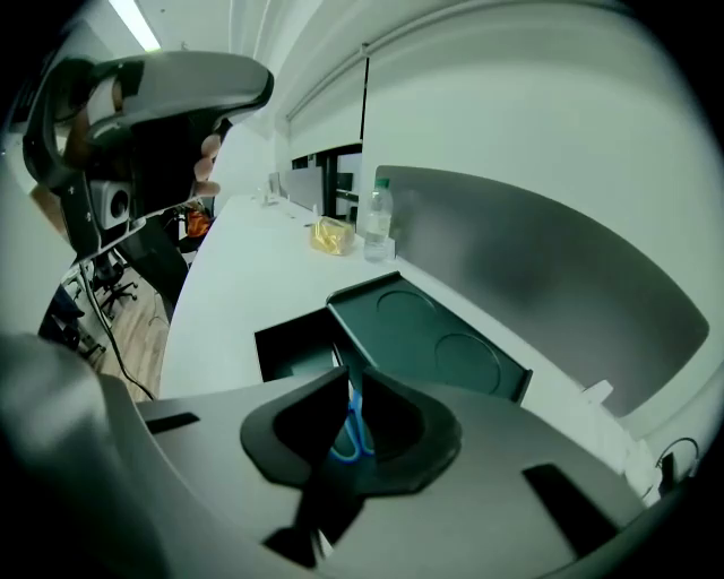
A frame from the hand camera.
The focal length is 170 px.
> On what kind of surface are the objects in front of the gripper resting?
A long white table.
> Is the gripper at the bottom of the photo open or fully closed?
The gripper is slightly open, with a narrow gap between its jaws.
> Tell which is farther away: the spot at pixel <515, 217> or the spot at pixel <386, 190>.
The spot at pixel <386, 190> is farther.
> What's the difference between how far the box at <287, 348> is and how far the blue-handled scissors at <353, 428> is from the camera, in centimeters?
Approximately 6.8 cm.
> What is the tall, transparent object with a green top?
It is a plastic bottle.
